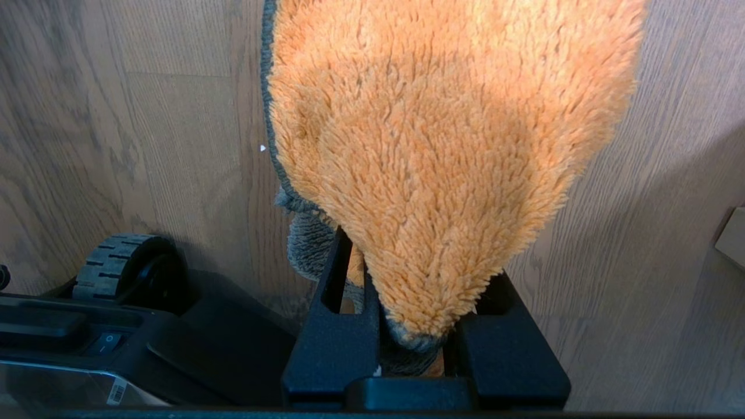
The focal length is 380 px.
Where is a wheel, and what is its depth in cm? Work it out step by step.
Pixel: (132, 272)
Edges: (85, 263), (186, 277)
Span in the image = √((186 - 85)² + (277 - 263)²) = 102 px
Actual span ≈ 13.2 cm
Depth = focal length × actual span / span in the image = 380 × 13.2 / 102 = 49.2 cm
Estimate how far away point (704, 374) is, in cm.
54.4
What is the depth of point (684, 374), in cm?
54.5
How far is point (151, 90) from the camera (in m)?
0.437
